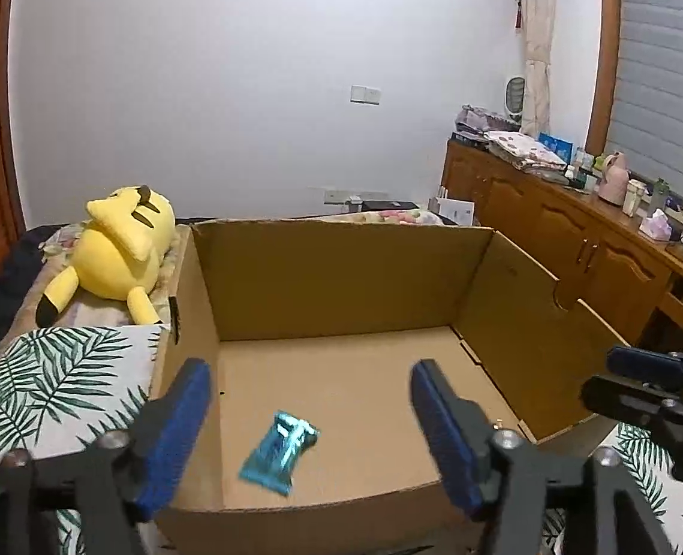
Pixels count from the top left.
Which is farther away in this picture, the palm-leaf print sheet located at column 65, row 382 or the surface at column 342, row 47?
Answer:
The surface at column 342, row 47.
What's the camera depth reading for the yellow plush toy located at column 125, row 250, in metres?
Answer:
0.71 meters.
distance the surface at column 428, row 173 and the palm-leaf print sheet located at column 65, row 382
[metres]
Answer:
2.26 meters.
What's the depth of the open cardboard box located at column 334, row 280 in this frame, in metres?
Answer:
0.35 meters.
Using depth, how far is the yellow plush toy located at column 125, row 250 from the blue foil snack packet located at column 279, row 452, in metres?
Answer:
0.67 meters.
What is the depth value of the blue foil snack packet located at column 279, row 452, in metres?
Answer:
0.24 meters.
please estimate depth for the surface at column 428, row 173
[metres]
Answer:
2.22 meters.
